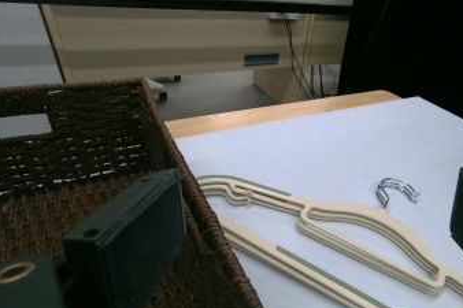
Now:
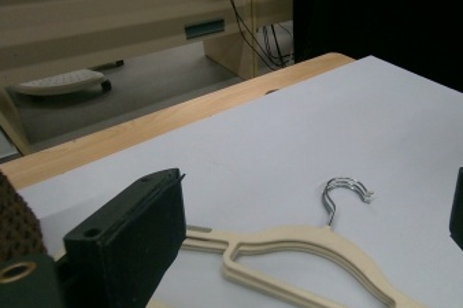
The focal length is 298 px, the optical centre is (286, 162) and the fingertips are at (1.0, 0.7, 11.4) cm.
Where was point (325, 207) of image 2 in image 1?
[378, 199]
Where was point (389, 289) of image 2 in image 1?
[434, 259]
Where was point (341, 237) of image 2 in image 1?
[395, 219]
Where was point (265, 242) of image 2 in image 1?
[332, 211]
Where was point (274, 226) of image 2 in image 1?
[339, 202]
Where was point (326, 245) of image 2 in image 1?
[382, 221]
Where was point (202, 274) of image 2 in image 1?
[280, 226]
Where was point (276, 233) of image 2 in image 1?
[342, 206]
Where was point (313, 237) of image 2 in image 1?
[371, 214]
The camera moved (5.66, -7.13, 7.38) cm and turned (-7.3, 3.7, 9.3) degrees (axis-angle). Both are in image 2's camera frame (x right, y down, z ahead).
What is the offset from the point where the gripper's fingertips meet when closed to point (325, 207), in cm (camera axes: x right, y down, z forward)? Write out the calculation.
Match in image 1: (378, 199)
Lens distortion: small
Corrected for the turn = (378, 199) rotated by (7.3, -3.7, -9.3) degrees = (359, 147)
Disparity in y = 147 - 207 = -60 px
Pixels from centre = 147 - 162 = -15 px
Depth = (focal length * move down - pixels from centre * move ahead) / disparity = (298 * (-7.13) - (-15) * 7.38) / (-60) = (-2124.74 - (-110.7)) / (-60) = -2014.04 / (-60) = 33.6 cm
Right of the camera = (x - centre x) * depth / focal length = (325 - 286) * 33.6 / 298 = 4.4 cm
Down from the camera = (y - centre y) * depth / focal length = (207 - 162) * 33.6 / 298 = 5.1 cm
From the fingertips = (right, down, depth) - fingertips = (4.4, 5.1, 33.6) - (1.0, 0.7, 11.4) = (3.4, 4.4, 22.2) cm
If I closed now, would that point be between the fingertips? no
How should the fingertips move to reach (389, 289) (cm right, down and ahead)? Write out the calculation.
Match in image 1: (434, 259)
Lens distortion: small
Corrected for the turn = (434, 259) rotated by (7.3, -3.7, -9.3) degrees = (417, 194)
Disparity in y = 194 - 289 = -95 px
Pixels from centre = 194 - 162 = 32 px
Depth = (focal length * move down - pixels from centre * move ahead) / disparity = (298 * (-7.13) - 32 * 7.38) / (-95) = (-2124.74 - 236.16) / (-95) = -2360.9 / (-95) = 24.9 cm
Right of the camera = (x - centre x) * depth / focal length = (389 - 286) * 24.9 / 298 = 8.6 cm
Down from the camera = (y - centre y) * depth / focal length = (289 - 162) * 24.9 / 298 = 10.6 cm
From the fingertips = (right, down, depth) - fingertips = (8.6, 10.6, 24.9) - (1.0, 0.7, 11.4) = (7.6, 9.9, 13.5) cm
If I closed now, would that point be between the fingertips? no
